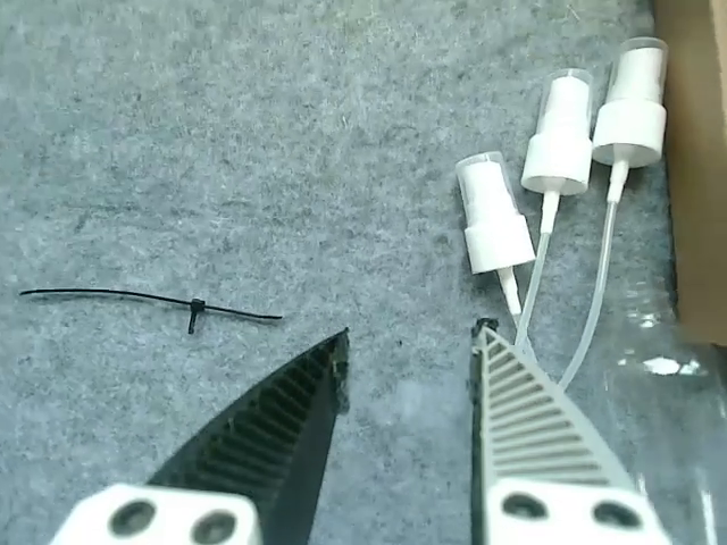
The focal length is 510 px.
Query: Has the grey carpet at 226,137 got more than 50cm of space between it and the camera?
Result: no
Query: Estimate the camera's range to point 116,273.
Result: 21cm
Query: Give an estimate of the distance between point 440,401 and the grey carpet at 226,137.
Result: 14cm
